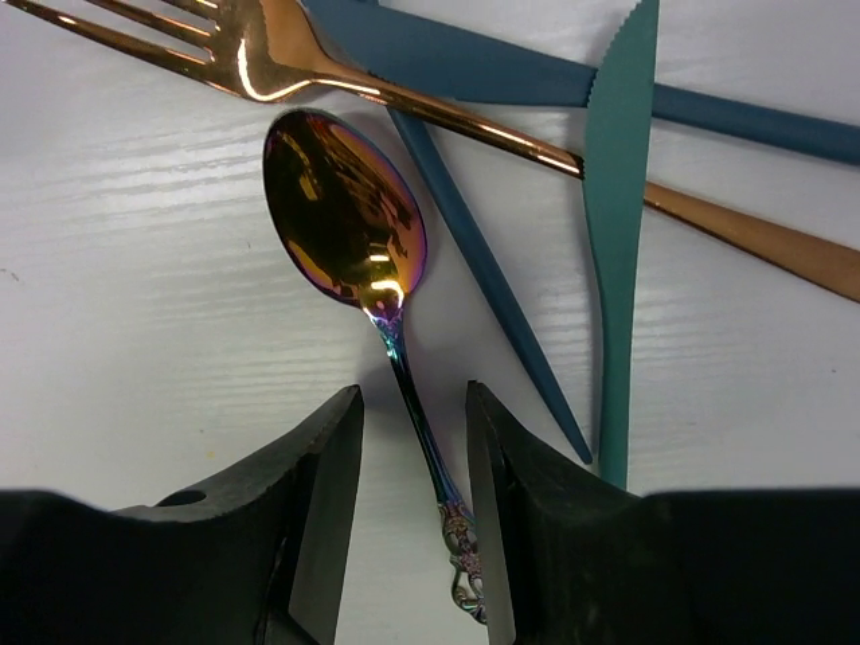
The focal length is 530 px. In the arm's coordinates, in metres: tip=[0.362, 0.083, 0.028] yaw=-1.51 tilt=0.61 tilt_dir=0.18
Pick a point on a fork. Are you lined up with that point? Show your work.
Fork: at (261, 53)
Spot straight below the gripper: (414, 395)
Error right in the image ≈ -0.031 m
Error up in the image ≈ 0.086 m
Image right, in the arm's axes = (cos(yaw), sin(yaw)) = (cos(-1.51), sin(-1.51)) = (0.061, -0.998)
Image up, in the arm's axes = (-sin(yaw), cos(yaw)) = (0.998, 0.061)
Move = error right × image right + error up × image up = -0.031 × (0.061, -0.998) + 0.086 × (0.998, 0.061) = (0.084, 0.036) m
Target = tip + move = (0.362, 0.083) + (0.084, 0.036) = (0.446, 0.119) m
Length of the move = √(0.084² + 0.036²) = 0.091 m
Lined up (within 0.02 m)? 0.091 ≥ 0.02, so no
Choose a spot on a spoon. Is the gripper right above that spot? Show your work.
Spoon: at (341, 207)
Spot straight below the gripper: (414, 395)
Error right in the image ≈ -0.013 m
Error up in the image ≈ 0.053 m
Image right, in the arm's axes = (cos(yaw), sin(yaw)) = (cos(-1.51), sin(-1.51)) = (0.061, -0.998)
Image up, in the arm's axes = (-sin(yaw), cos(yaw)) = (0.998, 0.061)
Move = error right × image right + error up × image up = -0.013 × (0.061, -0.998) + 0.053 × (0.998, 0.061) = (0.052, 0.016) m
Target = tip + move = (0.362, 0.083) + (0.052, 0.016) = (0.414, 0.099) m
Length of the move = √(0.052² + 0.016²) = 0.054 m
Lined up (within 0.02 m)? 0.054 ≥ 0.02, so no
